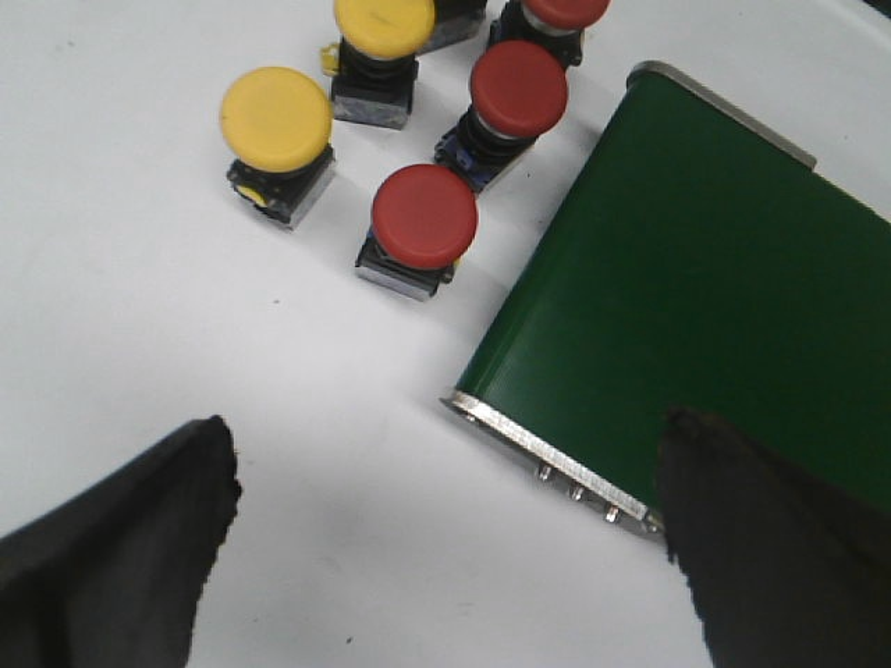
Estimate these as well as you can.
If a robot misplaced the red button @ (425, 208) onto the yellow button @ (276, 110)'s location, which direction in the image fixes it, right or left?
right
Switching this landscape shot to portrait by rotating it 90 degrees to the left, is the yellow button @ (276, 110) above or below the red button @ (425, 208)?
below
